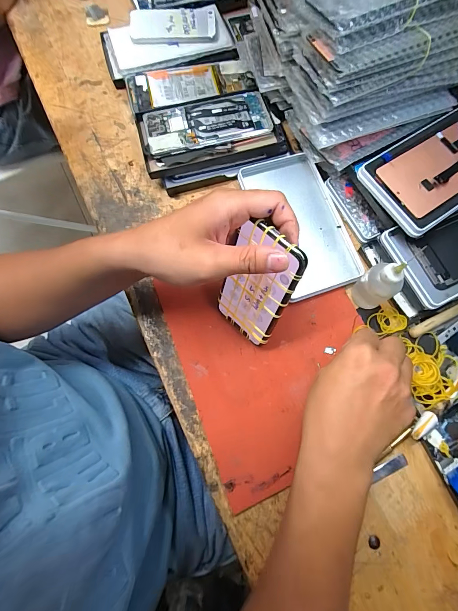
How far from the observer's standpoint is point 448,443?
12.72 inches

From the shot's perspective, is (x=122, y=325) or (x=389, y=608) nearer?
(x=389, y=608)

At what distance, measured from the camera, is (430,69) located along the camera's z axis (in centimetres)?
30.1

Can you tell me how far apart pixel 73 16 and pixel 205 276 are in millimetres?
540

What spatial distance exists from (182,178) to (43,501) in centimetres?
35.0

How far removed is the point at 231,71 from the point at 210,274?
365 millimetres

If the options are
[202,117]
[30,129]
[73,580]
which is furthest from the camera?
[30,129]

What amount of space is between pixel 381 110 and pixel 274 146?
5.31 inches

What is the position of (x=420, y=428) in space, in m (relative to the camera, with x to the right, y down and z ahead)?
(0.188, 0.119, 0.307)

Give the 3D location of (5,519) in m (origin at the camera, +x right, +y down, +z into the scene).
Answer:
(-0.155, 0.149, 0.261)

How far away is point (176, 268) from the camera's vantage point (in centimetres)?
24.8

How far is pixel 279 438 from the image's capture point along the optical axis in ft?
1.11

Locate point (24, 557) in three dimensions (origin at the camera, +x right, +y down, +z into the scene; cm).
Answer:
(-12.7, 15.8, 23.5)

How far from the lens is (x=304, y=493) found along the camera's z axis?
25.3cm

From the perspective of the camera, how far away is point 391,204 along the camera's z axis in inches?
12.59

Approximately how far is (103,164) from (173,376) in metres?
0.29

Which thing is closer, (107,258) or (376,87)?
(107,258)

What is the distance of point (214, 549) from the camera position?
49.2 cm

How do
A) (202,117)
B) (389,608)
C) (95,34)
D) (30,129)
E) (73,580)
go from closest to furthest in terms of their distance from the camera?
(73,580)
(389,608)
(202,117)
(95,34)
(30,129)

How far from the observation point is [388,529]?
1.033 ft

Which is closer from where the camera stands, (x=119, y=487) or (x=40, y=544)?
(x=40, y=544)

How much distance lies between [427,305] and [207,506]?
39.8 centimetres

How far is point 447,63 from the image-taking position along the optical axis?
298mm
